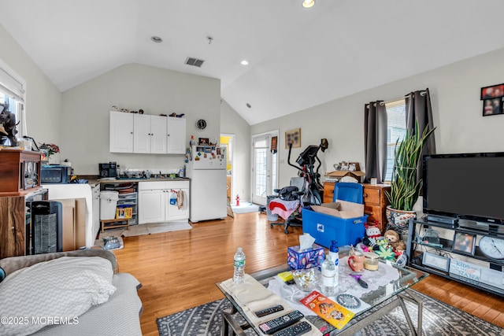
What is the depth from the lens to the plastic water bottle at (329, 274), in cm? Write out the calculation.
Edges: (329, 252), (329, 296)
Actual size parallel to the image plane ≈ 26.3 cm
Apparent size = 296 - 252 = 44 px
Focal length ≈ 230 px
Depth = focal length * actual size / apparent size = 230 * 26.3 / 44 = 137.5 cm
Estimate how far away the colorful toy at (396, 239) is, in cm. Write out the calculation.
Edges: (387, 230), (402, 251)
Actual size parallel to the image plane ≈ 33.8 cm
Apparent size = sqrt((402 - 387)^2 + (251 - 230)^2) = 26 px
Depth = focal length * actual size / apparent size = 230 * 33.8 / 26 = 299.0 cm
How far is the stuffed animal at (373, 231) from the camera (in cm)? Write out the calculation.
Edges: (365, 232), (380, 232)
Actual size parallel to the image plane ≈ 20.4 cm
Apparent size = 380 - 365 = 15 px
Depth = focal length * actual size / apparent size = 230 * 20.4 / 15 = 312.8 cm
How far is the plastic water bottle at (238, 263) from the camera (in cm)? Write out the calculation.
Edges: (239, 247), (238, 283)
Actual size parallel to the image plane ≈ 23.0 cm
Apparent size = sqrt((239 - 238)^2 + (283 - 247)^2) = 36 px
Depth = focal length * actual size / apparent size = 230 * 23.0 / 36 = 146.9 cm
